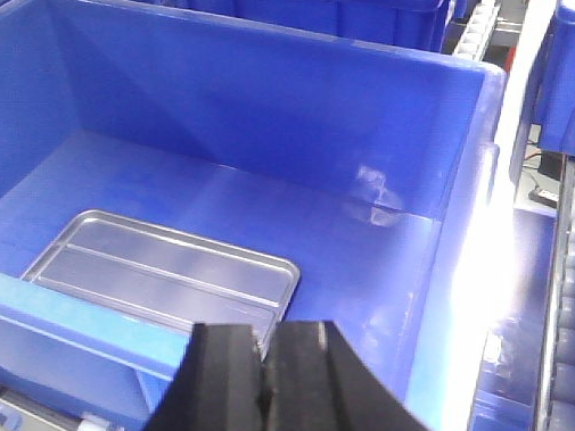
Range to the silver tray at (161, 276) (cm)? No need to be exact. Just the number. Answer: 51
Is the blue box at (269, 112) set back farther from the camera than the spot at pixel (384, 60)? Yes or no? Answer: Yes.
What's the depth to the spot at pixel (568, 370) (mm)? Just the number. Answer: 465
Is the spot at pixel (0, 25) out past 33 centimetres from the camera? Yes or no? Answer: Yes.
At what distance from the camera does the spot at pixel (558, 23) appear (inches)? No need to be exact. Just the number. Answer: 21
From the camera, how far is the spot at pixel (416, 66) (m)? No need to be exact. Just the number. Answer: 0.47
